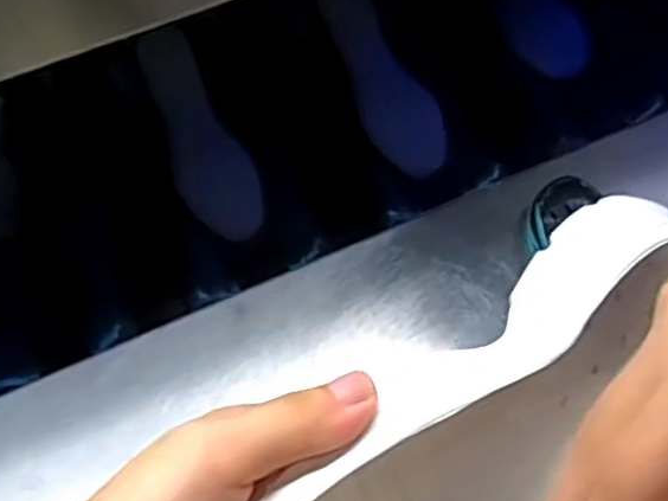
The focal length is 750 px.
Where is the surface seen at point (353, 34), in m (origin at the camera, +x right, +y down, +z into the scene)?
(0.020, -0.220, 0.764)

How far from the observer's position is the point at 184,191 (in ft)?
2.368

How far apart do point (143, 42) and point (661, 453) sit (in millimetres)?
664

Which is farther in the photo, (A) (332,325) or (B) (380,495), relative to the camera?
(A) (332,325)

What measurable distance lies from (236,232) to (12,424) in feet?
0.804

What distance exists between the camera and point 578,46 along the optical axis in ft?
2.586

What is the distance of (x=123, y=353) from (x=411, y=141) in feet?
1.119

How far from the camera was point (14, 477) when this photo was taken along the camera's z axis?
59.2cm

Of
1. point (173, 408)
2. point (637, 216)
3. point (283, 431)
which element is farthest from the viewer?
point (173, 408)

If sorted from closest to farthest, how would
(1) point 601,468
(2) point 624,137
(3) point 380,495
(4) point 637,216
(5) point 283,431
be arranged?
(1) point 601,468 → (5) point 283,431 → (3) point 380,495 → (4) point 637,216 → (2) point 624,137

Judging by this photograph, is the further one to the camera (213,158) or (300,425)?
(213,158)

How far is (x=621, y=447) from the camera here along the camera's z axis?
0.180 metres

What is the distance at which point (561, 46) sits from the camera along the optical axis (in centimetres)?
78.8

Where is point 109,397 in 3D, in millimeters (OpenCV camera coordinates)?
(-177, 115, 608)

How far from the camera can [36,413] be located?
0.605 metres

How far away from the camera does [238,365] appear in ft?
2.033

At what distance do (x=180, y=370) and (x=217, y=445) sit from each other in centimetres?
43.5

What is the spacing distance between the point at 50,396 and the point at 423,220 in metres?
0.341

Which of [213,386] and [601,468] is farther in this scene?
[213,386]

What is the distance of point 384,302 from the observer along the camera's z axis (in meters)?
0.636

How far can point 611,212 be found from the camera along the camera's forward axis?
11.45 inches

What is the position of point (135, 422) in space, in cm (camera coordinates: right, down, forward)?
(-15.5, 13.4, 60.4)

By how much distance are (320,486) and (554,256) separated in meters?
0.125
